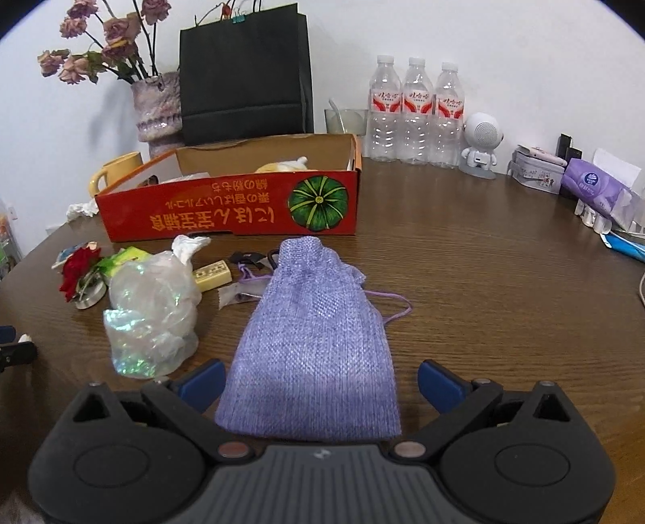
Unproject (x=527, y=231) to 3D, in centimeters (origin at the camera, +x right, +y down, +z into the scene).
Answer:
(27.1, -7.7, 32.7)

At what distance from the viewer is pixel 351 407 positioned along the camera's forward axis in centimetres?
13.8

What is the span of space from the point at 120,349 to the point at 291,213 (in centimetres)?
20.5

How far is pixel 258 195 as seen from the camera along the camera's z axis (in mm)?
281

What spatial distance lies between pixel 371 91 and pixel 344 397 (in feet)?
1.80

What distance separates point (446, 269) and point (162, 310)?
234 mm

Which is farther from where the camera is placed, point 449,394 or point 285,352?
point 285,352

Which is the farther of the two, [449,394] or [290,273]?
[290,273]

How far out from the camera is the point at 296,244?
213 mm

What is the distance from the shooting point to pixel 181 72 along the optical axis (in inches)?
16.66

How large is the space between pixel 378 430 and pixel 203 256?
23.7 cm

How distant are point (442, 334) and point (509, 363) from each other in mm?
54

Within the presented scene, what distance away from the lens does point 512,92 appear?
1.437 ft

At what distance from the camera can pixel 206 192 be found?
0.920 ft

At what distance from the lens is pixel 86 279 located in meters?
0.22

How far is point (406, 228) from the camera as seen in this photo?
1.061 ft

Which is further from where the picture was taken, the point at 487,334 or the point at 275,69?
the point at 275,69

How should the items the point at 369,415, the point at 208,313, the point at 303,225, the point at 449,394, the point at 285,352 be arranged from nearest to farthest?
the point at 449,394 → the point at 369,415 → the point at 285,352 → the point at 208,313 → the point at 303,225

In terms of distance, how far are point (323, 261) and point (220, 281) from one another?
93mm

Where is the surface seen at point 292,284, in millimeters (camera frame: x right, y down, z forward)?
(-20, -3, 198)

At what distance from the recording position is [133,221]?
0.31m

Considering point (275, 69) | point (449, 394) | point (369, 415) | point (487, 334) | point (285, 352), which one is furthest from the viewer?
point (275, 69)

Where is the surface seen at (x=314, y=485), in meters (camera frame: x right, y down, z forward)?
(-0.002, 0.035, 0.046)
